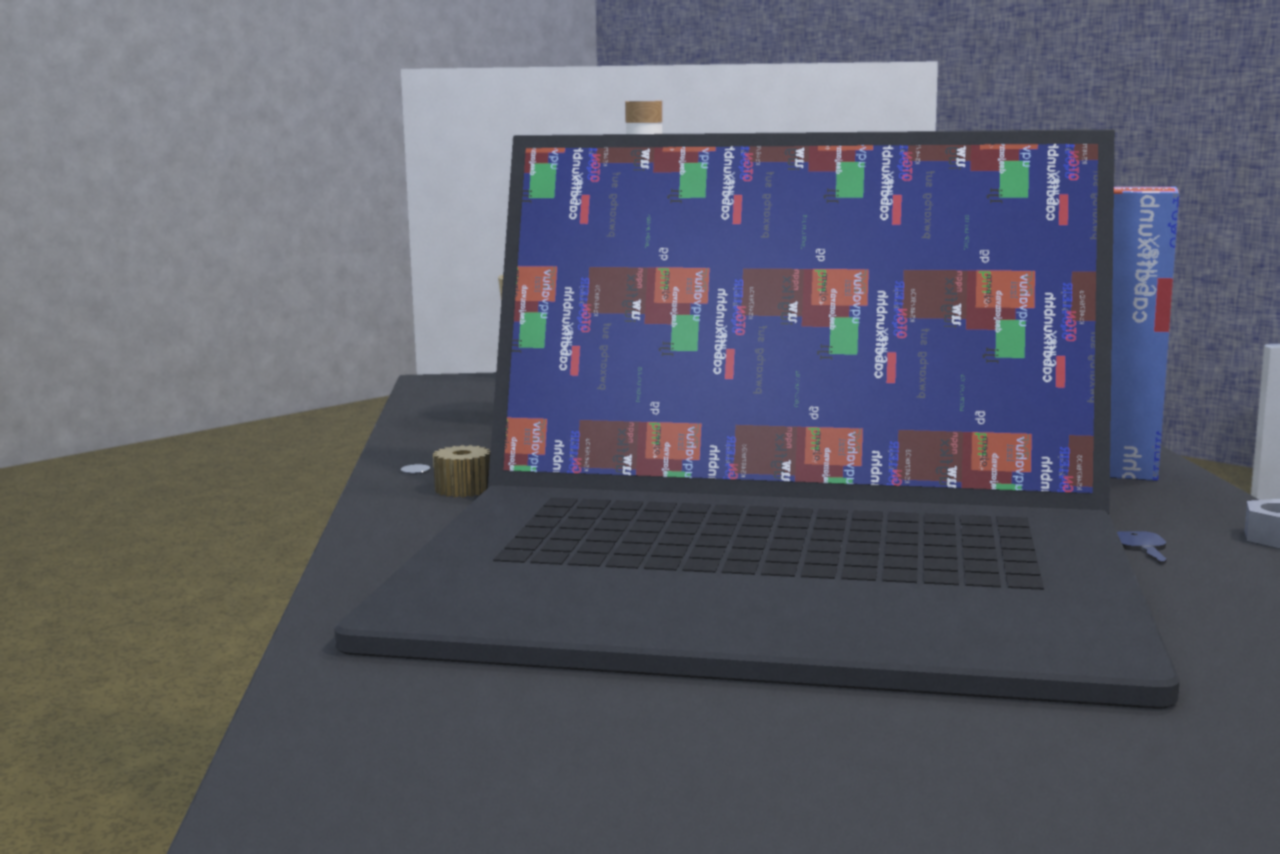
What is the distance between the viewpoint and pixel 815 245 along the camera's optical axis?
810 mm

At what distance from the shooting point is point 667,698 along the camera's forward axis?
1.838 feet

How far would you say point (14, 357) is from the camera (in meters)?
4.108

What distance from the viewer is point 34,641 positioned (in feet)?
9.159

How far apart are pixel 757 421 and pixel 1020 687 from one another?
0.285 metres

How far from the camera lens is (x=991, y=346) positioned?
30.84 inches

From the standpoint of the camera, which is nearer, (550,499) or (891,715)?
(891,715)

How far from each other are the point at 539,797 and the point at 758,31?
4.704 meters

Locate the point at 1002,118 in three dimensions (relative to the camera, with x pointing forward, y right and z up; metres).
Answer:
(4.293, 1.113, 0.947)

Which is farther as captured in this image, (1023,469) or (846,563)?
(1023,469)

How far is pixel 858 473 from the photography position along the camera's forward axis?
0.788 meters

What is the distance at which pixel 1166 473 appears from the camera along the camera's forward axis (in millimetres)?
876

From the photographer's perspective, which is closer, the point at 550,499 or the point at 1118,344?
the point at 550,499

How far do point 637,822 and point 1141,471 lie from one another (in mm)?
513

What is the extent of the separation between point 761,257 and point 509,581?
10.45 inches

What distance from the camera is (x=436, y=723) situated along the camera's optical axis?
0.541 metres

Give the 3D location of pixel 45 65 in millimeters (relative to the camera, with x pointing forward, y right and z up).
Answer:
(4042, -1719, 1045)
